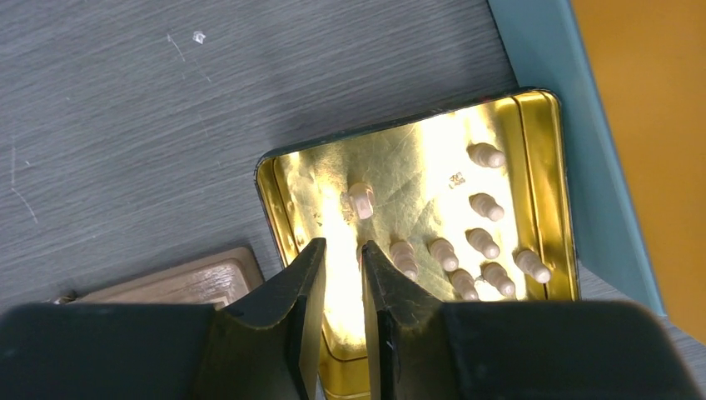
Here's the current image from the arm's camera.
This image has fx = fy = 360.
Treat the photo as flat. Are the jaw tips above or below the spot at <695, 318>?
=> In the photo, the jaw tips are above the spot at <695, 318>.
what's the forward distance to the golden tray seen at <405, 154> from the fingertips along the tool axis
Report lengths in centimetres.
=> It's 10.1 cm.
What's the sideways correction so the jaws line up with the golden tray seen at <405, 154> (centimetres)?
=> Maybe 4.2 cm to the right.
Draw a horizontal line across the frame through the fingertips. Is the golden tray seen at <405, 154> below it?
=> No.
